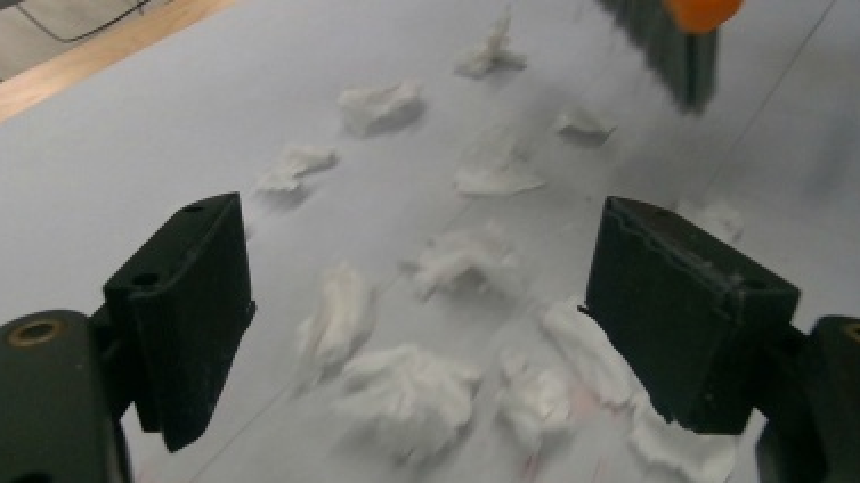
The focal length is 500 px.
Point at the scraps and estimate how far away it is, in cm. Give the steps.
Location: (409, 388)
Opposite edges: (341, 379), (466, 424)
Size in the image = sqrt((466 - 341)^2 + (424 - 379)^2) = 133 px
Physical size: about 5.3 cm
Depth = focal length * physical size / size in the image = 500 * 5.3 / 133 = 19.9 cm
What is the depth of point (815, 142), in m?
0.27
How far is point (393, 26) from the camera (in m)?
0.38
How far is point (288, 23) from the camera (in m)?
0.39
